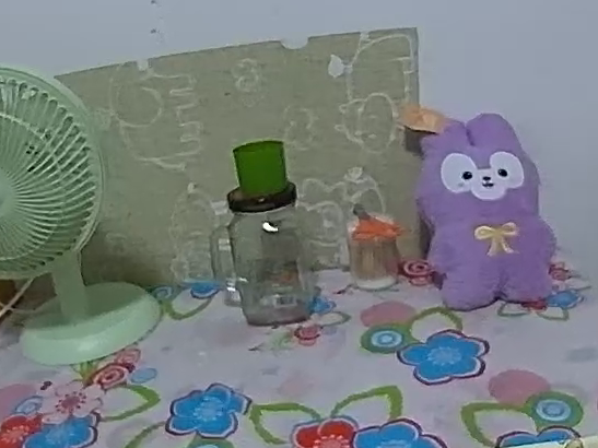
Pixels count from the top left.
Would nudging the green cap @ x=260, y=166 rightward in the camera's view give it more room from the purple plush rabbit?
no

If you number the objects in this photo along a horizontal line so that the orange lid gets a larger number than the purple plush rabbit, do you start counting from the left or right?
right

